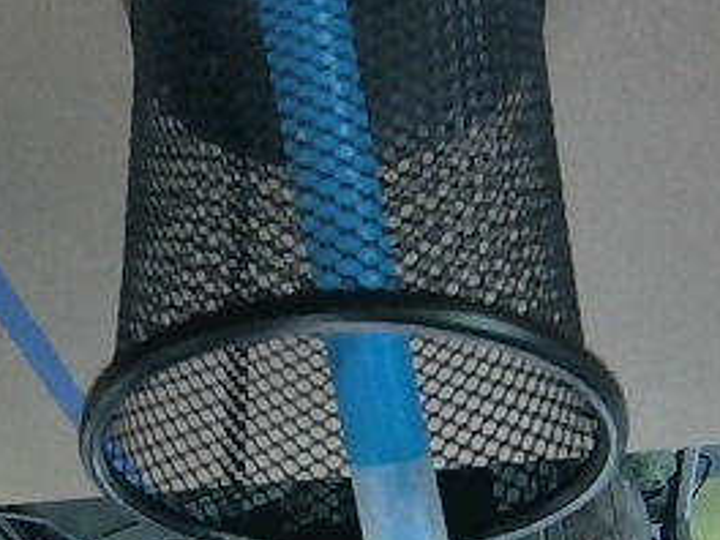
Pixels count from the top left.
viewer distance to the spot at pixel (x=255, y=410) - 26.1 cm
Distance (the spot at pixel (x=650, y=418), the spot at pixel (x=424, y=290)) - 25.4 cm
farther object (the spot at pixel (x=650, y=418) | the spot at pixel (x=492, y=456)) - The spot at pixel (x=650, y=418)
